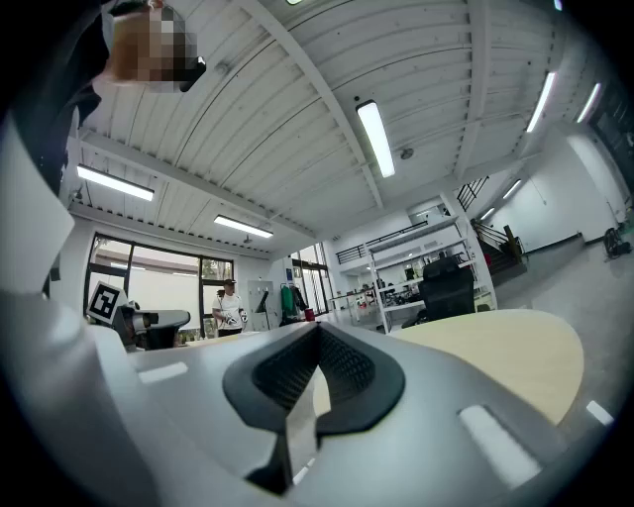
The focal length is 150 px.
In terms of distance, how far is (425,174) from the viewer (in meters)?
2.533

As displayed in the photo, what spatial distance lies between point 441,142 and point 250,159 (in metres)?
2.979

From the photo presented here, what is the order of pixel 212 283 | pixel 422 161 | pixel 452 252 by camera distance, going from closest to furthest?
pixel 422 161
pixel 212 283
pixel 452 252

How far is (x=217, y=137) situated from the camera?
1.230 metres

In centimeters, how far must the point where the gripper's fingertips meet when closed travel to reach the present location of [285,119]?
191.3

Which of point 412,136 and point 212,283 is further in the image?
point 212,283

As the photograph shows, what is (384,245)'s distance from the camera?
2845mm

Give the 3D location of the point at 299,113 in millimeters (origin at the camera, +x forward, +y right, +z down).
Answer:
(1253, -234, -1447)

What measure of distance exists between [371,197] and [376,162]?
966 mm

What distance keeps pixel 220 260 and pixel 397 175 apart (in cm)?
486.7

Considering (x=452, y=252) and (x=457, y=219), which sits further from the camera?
(x=452, y=252)

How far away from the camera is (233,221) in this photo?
2.217 meters

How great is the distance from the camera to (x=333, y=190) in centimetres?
261.8

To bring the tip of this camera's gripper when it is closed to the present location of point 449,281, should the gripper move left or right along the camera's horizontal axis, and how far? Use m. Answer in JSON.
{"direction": "right", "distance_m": 1.154}

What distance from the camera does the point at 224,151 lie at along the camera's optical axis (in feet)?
4.651

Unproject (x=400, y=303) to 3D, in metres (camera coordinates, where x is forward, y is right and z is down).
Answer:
(2.489, 1.467, 1.013)

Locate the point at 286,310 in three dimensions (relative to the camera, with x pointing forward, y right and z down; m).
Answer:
(4.289, -1.063, 1.876)

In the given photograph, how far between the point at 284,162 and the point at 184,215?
2144mm

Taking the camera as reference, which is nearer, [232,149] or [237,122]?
[237,122]

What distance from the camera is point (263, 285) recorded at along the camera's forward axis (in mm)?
3800

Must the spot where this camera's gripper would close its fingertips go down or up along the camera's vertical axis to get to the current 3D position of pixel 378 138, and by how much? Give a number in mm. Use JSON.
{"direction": "up", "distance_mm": 1257}

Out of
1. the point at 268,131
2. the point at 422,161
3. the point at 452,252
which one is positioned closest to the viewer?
the point at 268,131

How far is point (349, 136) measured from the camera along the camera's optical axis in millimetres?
1455

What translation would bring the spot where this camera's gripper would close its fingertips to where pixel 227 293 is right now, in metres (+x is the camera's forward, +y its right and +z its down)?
(2.234, -1.674, 0.743)

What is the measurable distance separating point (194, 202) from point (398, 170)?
361.2 centimetres

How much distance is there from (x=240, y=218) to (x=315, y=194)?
5.162ft

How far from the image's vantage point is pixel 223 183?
186.9cm
